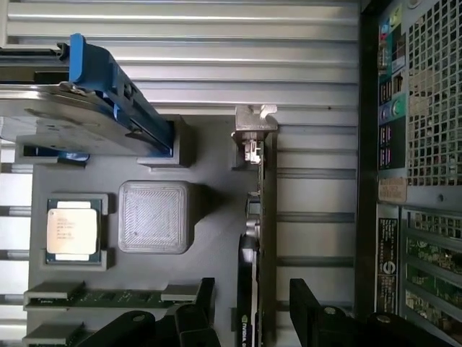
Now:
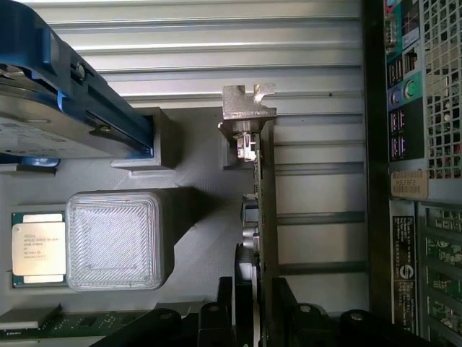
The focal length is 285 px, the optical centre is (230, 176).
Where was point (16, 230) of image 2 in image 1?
[51, 214]
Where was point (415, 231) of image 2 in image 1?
[398, 232]
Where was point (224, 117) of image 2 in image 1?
[236, 128]
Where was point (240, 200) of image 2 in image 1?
[244, 197]
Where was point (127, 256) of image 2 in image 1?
[163, 228]
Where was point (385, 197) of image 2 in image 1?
[373, 201]
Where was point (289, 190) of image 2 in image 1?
[289, 191]
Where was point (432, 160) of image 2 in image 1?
[414, 170]
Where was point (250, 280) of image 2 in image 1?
[250, 262]
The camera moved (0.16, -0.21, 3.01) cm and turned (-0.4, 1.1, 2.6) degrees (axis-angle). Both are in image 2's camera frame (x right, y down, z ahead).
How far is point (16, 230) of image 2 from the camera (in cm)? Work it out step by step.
Match in image 1: (51, 214)
Lens distortion: small
Corrected for the turn = (51, 214) rotated by (0.4, -1.1, -2.6) degrees = (45, 221)
Shift in x = 45 - 16 = 29 px
Pixels from centre = 45 - 230 = -185 px
Depth = (focal length * move right - pixels from centre * move ahead) / shift = (285 * 0.16 - (-185) * 3.01) / 29 = (45.6 - (-556.85)) / 29 = 602.45 / 29 = 20.8 cm
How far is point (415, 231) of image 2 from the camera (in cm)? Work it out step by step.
Match in image 1: (398, 232)
Lens distortion: small
Corrected for the turn = (398, 232) rotated by (0.4, -1.1, -2.6) degrees = (393, 222)
Shift in x = 393 - 415 = -22 px
Pixels from centre = 393 - 230 = 163 px
Depth = (focal length * move right - pixels from centre * move ahead) / shift = (285 * 0.16 - 163 * 3.01) / (-22) = (45.6 - 490.63) / (-22) = -445.03 / (-22) = 20.2 cm
